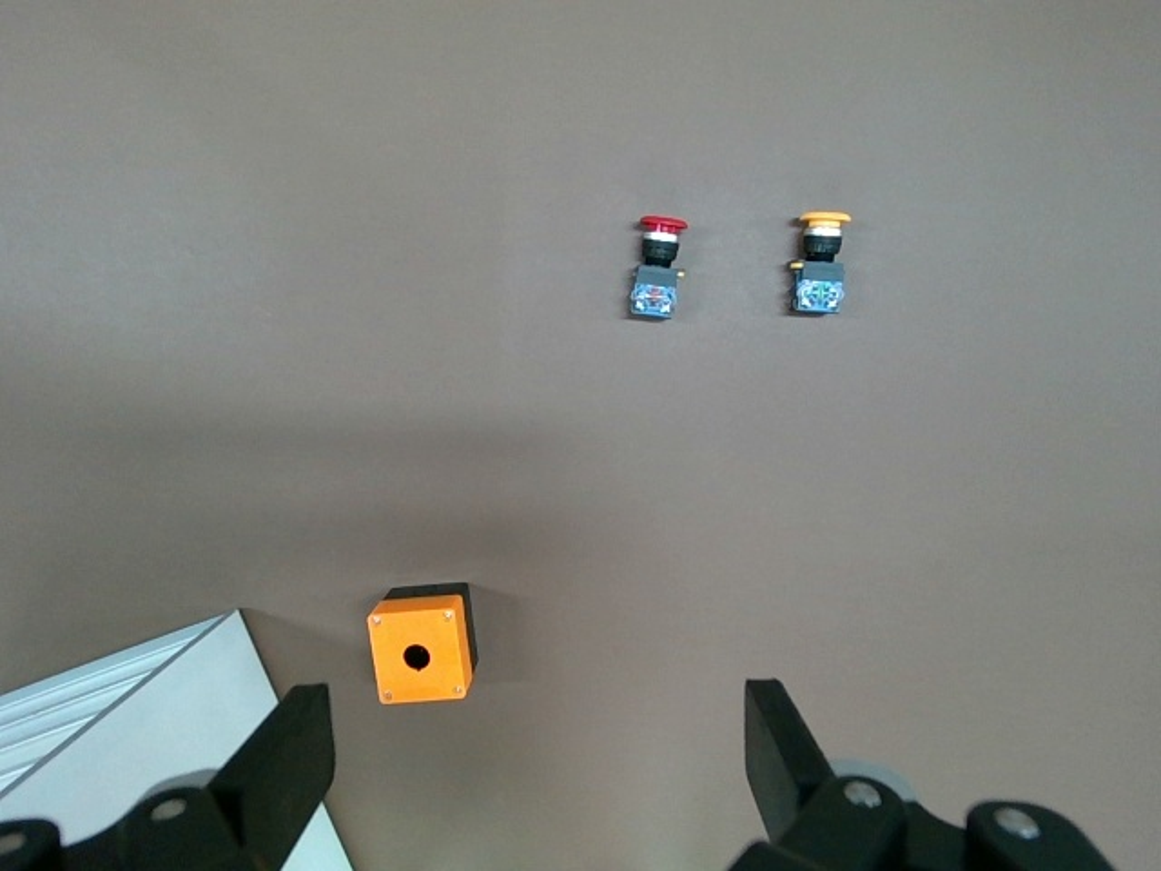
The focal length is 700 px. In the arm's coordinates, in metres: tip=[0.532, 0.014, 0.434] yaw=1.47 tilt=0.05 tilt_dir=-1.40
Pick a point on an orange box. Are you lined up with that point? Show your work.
Orange box: pixel (421, 626)
Going straight down, the gripper lands at: (594, 440)
Gap right in the image ≈ -0.138 m
Gap up in the image ≈ -0.143 m
Image right, in the arm's axes = (cos(yaw), sin(yaw)) = (cos(1.47), sin(1.47)) = (0.101, 0.995)
Image up, in the arm's axes = (-sin(yaw), cos(yaw)) = (-0.995, 0.101)
Move = gap right × image right + gap up × image up = -0.138 × (0.101, 0.995) + (-0.143) × (-0.995, 0.101) = (0.128, -0.152) m
New position = tip + move = (0.532, 0.014) + (0.128, -0.152) = (0.660, -0.138) m
Distance to move = √(0.128² + (-0.152)²) = 0.199 m
Lined up (within 0.02 m)? 0.199 ≥ 0.02, so no
